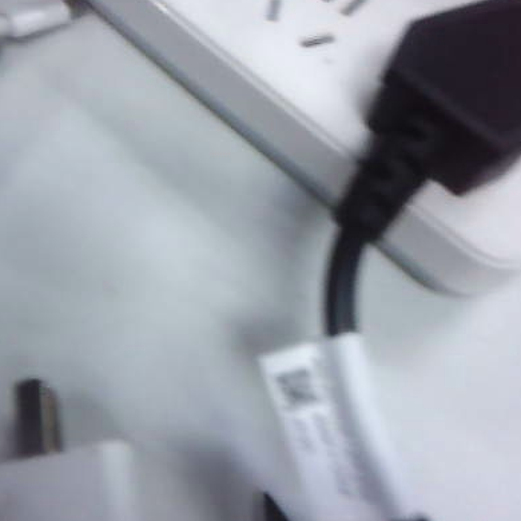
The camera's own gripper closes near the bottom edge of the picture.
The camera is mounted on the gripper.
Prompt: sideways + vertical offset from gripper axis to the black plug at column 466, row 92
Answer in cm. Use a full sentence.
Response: You'd move 6.1cm to the right and 5.2cm up.

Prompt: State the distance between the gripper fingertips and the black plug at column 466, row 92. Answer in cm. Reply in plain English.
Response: Distance from the fingertips to the black plug at column 466, row 92: 9.4cm.

